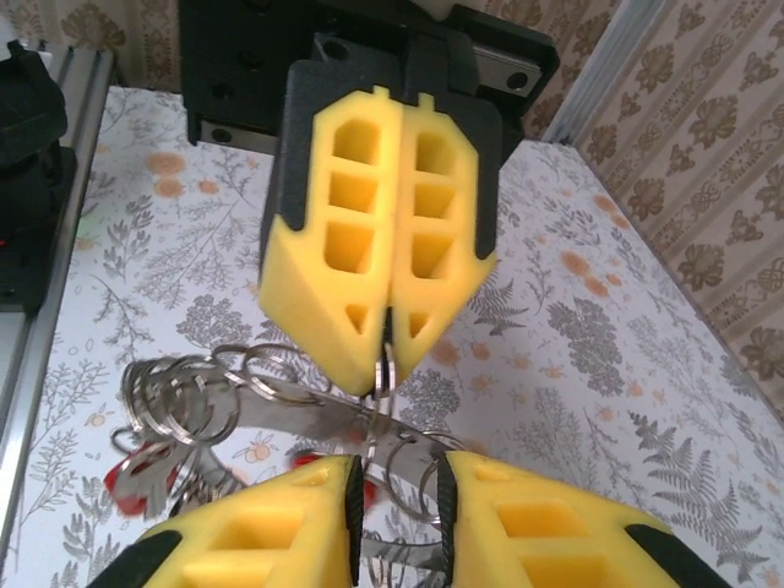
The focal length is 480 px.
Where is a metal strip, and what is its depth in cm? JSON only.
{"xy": [600, 61], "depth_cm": 78.2}
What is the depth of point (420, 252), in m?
0.11
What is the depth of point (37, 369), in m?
0.34
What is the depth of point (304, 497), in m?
0.07
